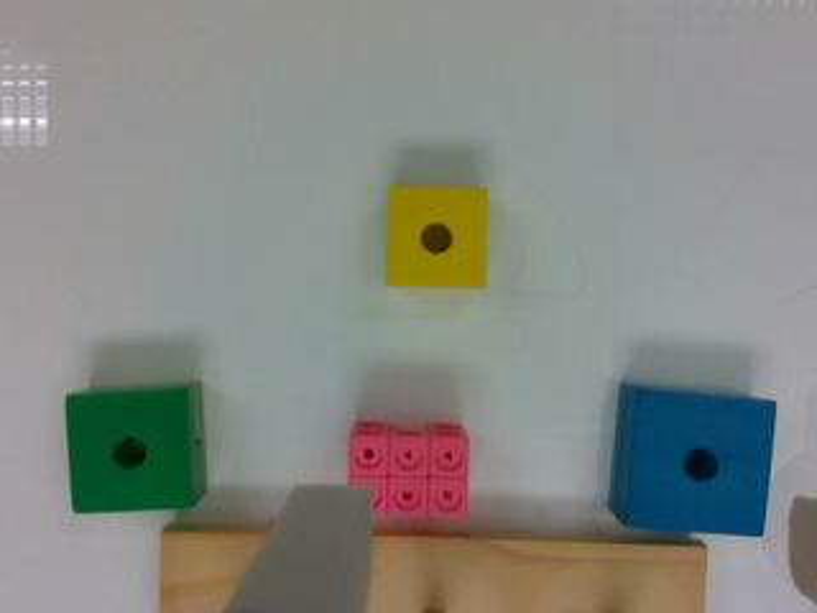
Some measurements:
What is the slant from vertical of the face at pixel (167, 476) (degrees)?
90°
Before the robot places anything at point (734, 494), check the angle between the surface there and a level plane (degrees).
1°
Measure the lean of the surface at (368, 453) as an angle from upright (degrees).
86°
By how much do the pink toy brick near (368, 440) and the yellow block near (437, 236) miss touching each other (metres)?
0.073 m
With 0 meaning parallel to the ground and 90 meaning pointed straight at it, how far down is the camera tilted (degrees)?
88°
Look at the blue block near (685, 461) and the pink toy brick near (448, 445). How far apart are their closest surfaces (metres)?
0.079 m
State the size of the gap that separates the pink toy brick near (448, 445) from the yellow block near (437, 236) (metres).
0.071 m
